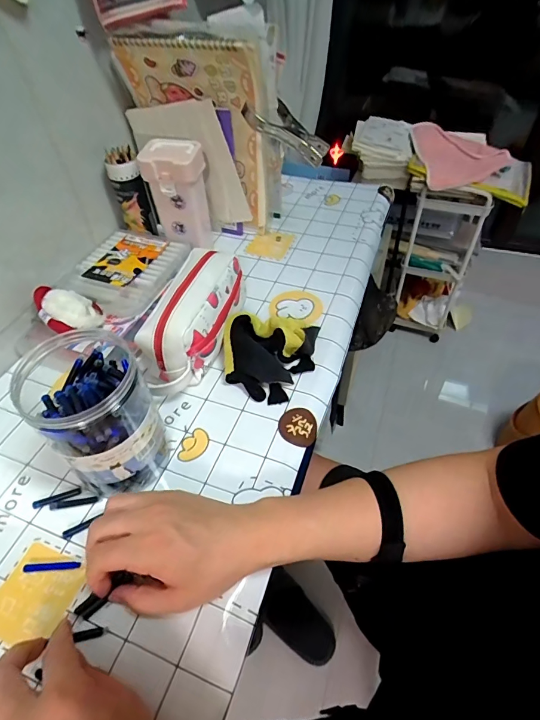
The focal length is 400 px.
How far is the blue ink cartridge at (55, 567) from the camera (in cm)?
36.5
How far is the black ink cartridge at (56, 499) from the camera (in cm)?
40.8
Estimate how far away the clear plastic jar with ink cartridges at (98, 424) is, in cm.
38.7
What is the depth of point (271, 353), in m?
0.48
